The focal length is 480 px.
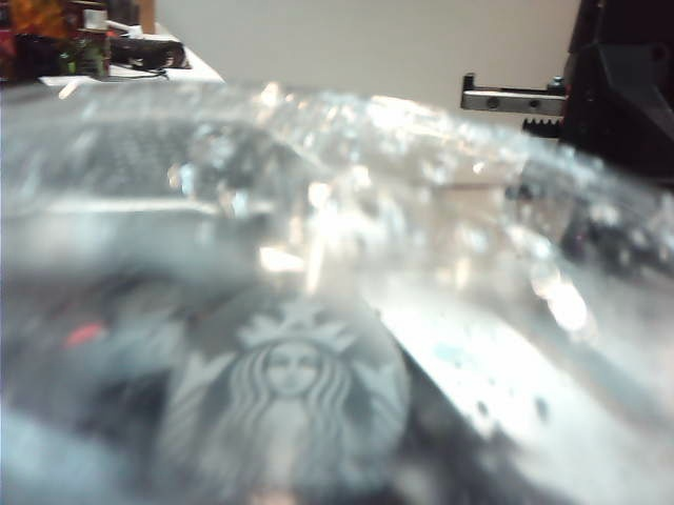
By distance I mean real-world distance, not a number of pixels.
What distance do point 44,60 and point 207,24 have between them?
1.35 meters

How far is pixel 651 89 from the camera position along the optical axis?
0.21m

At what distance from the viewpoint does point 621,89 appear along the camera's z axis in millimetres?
206

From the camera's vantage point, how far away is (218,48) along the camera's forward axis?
183.7cm

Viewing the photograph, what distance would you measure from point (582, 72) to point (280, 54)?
70.41 inches

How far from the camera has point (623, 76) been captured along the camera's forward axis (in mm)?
209

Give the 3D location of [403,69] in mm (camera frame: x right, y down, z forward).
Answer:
(223, -709, 1846)

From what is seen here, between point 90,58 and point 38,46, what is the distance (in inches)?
3.10

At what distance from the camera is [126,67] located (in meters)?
0.85

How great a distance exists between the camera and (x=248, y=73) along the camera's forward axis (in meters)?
1.86

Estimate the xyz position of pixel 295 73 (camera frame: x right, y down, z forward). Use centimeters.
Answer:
(-19.6, -70.2, 186.1)

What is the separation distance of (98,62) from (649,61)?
70.5 centimetres

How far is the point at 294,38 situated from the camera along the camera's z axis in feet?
5.95

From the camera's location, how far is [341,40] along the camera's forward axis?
1813 millimetres
